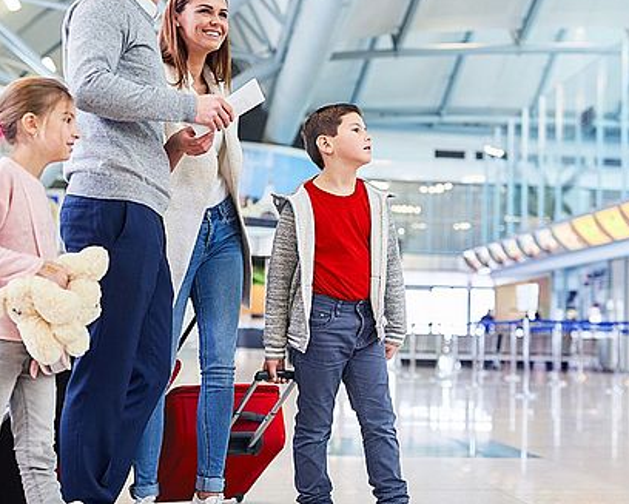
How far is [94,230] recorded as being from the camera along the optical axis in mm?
3037

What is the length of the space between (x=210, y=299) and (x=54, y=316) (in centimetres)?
115

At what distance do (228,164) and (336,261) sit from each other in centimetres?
51

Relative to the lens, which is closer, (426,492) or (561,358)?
(426,492)

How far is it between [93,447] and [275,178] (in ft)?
103

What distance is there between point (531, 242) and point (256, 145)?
376 inches

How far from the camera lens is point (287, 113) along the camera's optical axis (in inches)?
1139

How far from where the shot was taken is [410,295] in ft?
128

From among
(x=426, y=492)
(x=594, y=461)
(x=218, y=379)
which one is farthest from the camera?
(x=594, y=461)

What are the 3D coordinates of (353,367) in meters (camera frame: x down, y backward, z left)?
(0.40, -3.71, -0.14)

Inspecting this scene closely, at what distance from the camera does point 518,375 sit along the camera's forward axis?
22866 mm

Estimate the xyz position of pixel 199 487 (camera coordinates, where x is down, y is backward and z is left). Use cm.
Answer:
(82, -374, 40)

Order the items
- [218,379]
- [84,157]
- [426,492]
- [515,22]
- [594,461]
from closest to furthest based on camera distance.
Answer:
[84,157]
[218,379]
[426,492]
[594,461]
[515,22]

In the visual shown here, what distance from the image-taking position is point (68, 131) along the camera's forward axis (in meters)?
2.91

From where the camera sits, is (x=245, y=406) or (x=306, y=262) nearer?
(x=306, y=262)

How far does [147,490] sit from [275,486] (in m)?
1.42

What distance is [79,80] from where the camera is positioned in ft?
9.84

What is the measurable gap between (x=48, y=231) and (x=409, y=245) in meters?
37.4

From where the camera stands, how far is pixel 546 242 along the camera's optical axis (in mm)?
27810

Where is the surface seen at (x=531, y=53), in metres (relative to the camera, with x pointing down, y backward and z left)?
(-5.77, -31.19, -6.28)

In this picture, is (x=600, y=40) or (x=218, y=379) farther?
(x=600, y=40)

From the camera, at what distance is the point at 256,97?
3338mm

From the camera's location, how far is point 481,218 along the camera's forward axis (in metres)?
40.0
